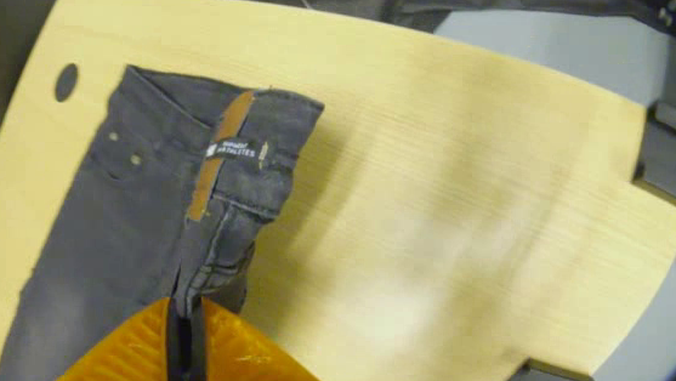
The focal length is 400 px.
Query: The spot at (11, 301) is how far from the camera? [cm] Round it. Leave out the unit.
Result: 37
Query: I'd like the distance from the camera to the jeans near (157, 205). [cm] Round it. Leave out the unit.
Result: 30
Query: depth of the table near (447, 205)
[cm] Round it. Leave out the unit.
Result: 25
